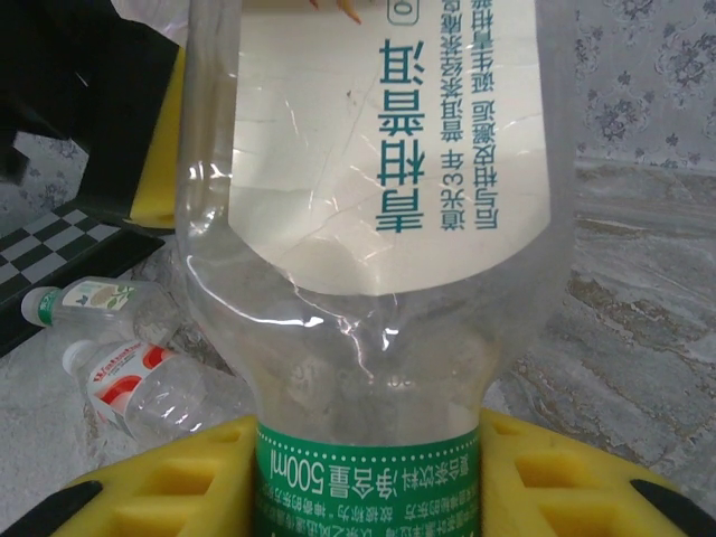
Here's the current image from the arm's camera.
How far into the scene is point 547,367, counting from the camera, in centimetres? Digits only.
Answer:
31.6
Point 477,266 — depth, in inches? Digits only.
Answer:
2.6
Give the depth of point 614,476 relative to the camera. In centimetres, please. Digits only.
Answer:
6.3
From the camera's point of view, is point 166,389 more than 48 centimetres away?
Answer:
Nope.
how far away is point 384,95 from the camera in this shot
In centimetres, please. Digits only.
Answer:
7.0
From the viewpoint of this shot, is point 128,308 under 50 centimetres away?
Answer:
Yep.
